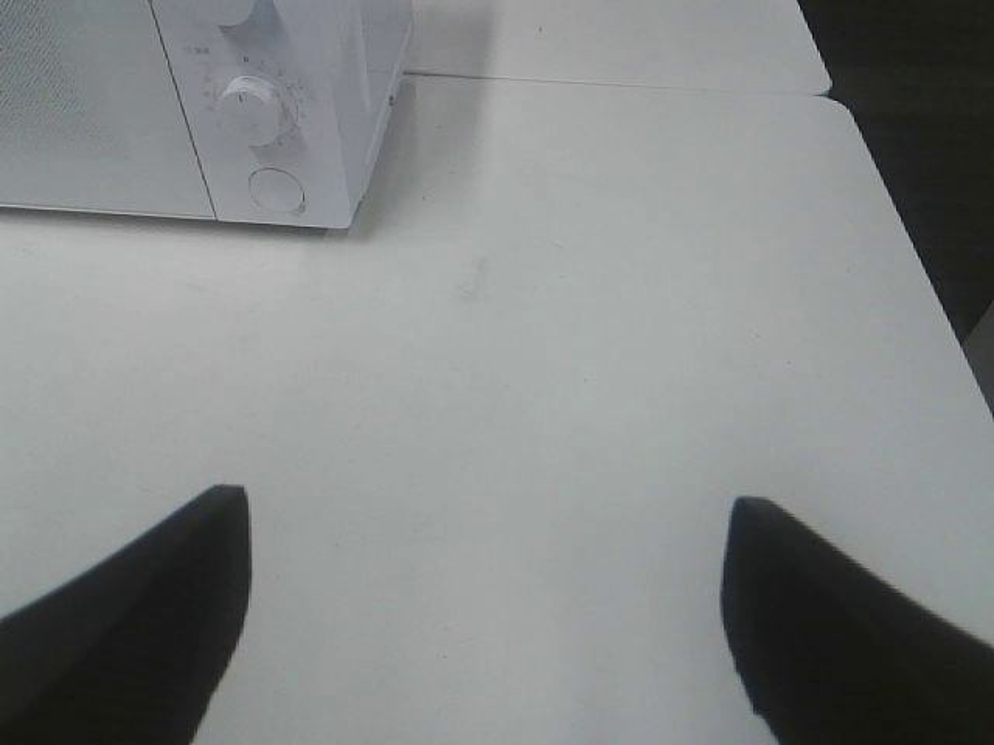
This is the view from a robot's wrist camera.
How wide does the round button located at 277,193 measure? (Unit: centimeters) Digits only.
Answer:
3.5
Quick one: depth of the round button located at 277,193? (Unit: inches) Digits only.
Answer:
20.0
